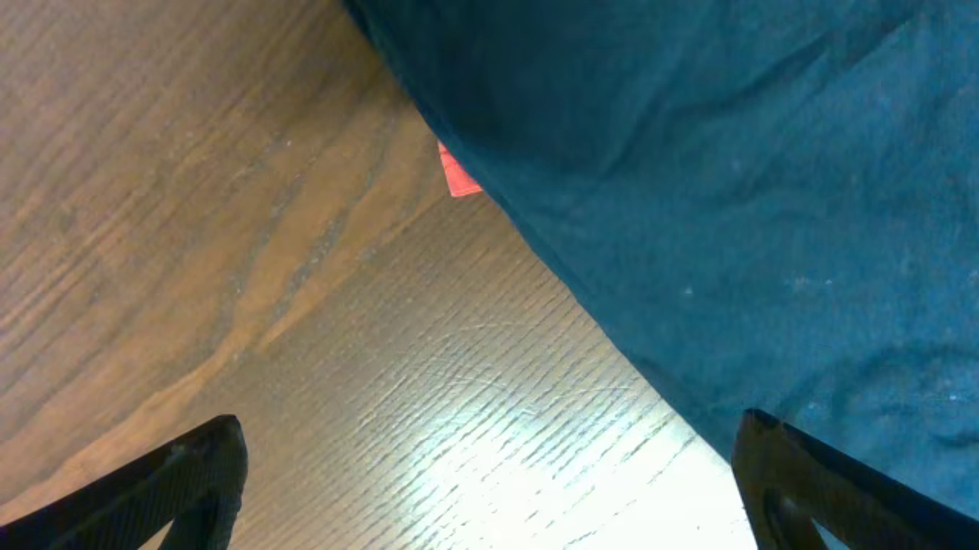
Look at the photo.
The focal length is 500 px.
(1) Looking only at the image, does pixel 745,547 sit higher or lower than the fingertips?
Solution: lower
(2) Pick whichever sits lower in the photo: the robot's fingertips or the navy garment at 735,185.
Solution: the robot's fingertips
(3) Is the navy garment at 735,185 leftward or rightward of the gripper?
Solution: right
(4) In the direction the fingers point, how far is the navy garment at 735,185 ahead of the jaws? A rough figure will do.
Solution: around 0.13 meters
